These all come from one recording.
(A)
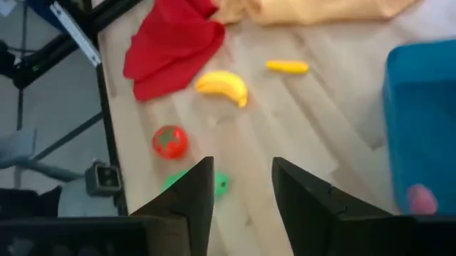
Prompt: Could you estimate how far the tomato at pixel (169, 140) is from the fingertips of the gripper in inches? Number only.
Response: 10.0

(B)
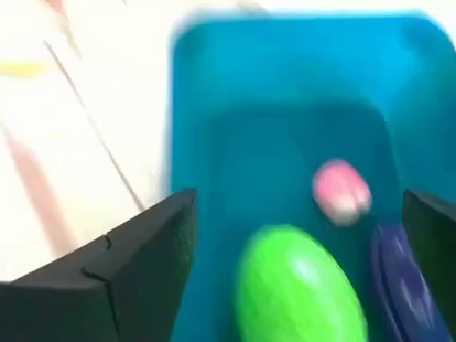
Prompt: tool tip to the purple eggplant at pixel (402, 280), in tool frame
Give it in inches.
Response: right 1.9, down 2.6, forward 1.6

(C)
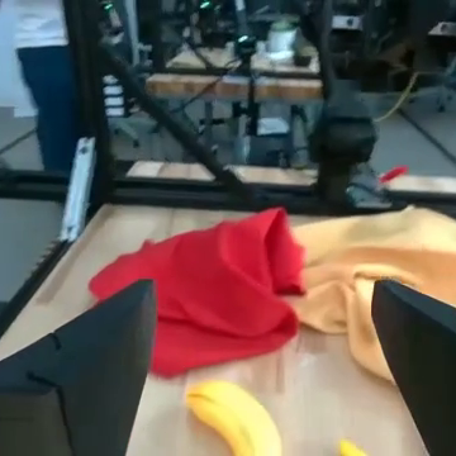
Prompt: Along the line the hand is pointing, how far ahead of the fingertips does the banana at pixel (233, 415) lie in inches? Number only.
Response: 5.6

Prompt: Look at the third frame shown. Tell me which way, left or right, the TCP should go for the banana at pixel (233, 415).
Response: left

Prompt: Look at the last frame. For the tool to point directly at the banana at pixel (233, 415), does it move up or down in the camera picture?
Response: down

